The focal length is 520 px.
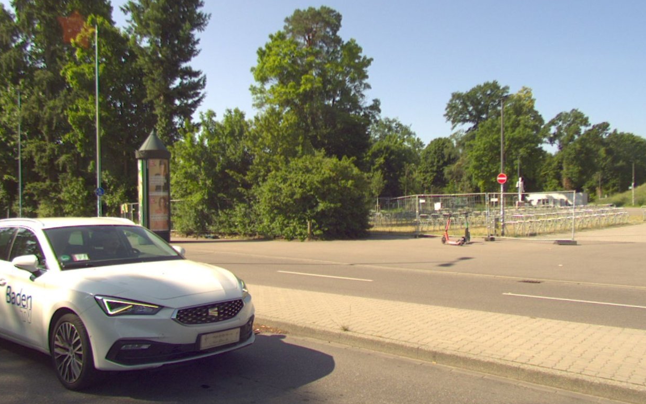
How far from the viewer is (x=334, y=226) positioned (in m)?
25.3

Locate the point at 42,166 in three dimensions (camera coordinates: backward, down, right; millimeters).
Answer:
(-47693, -3224, -26316)

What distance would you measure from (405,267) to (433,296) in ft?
19.4

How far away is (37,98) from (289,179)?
90.9 feet

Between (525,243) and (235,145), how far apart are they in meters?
15.3

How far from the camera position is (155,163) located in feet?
81.3

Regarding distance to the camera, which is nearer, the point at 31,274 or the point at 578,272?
the point at 31,274

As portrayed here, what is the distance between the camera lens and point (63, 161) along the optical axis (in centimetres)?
4032

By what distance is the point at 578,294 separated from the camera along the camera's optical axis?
1017 centimetres

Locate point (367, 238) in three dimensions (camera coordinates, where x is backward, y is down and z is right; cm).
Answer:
(-2610, 174, 215)

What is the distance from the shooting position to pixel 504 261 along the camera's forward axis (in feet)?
53.2

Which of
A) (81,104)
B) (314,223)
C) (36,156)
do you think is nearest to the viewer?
(314,223)

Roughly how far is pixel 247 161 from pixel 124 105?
53.4ft

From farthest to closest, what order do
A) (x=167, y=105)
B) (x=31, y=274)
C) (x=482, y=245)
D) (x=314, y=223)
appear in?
(x=167, y=105) > (x=314, y=223) > (x=482, y=245) > (x=31, y=274)

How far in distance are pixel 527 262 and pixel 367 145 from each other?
38.3m

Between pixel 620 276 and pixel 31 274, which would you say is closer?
pixel 31 274

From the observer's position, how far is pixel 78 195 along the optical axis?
40.4 meters

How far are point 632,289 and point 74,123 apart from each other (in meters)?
37.4

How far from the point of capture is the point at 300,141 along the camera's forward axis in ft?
91.7

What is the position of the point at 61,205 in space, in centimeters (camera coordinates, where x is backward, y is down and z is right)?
(-4348, 30, -2234)

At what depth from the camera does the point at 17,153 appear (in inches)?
1830

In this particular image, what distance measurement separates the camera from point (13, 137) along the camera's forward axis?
47031 mm
